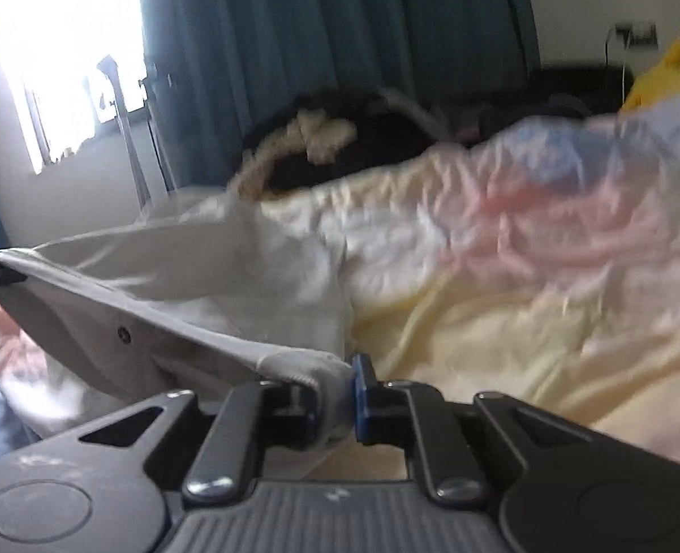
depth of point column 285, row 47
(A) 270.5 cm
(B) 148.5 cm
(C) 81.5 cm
(B)
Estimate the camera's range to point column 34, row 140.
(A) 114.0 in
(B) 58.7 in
(B)
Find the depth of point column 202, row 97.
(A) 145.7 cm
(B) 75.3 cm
(A)
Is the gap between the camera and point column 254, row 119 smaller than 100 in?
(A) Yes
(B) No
(A)
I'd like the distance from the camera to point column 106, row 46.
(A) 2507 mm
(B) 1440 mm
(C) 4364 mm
(B)
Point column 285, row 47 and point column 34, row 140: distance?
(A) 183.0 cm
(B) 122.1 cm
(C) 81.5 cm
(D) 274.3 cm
(B)
